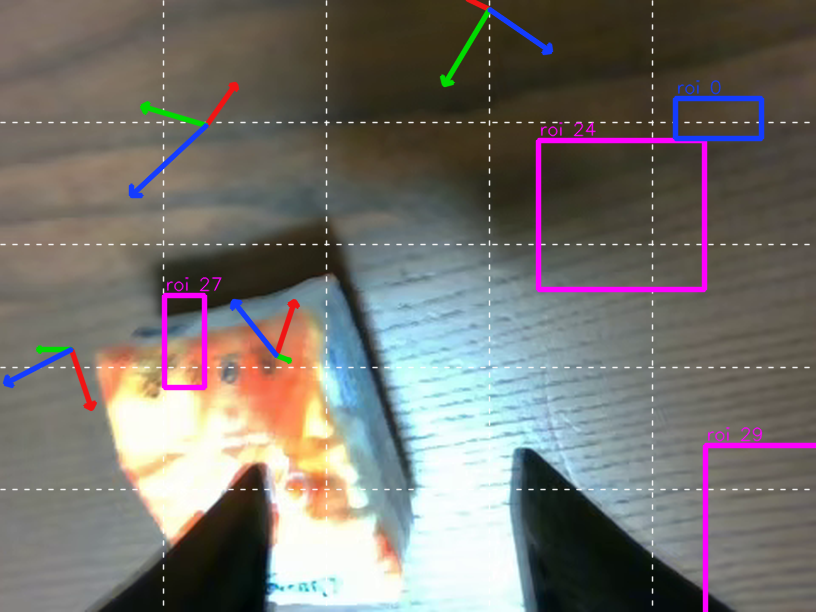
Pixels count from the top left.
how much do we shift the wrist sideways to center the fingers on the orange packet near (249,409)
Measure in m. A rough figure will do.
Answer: left: 0.03 meters
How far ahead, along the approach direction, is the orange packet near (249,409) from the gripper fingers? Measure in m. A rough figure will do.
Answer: 0.02 meters
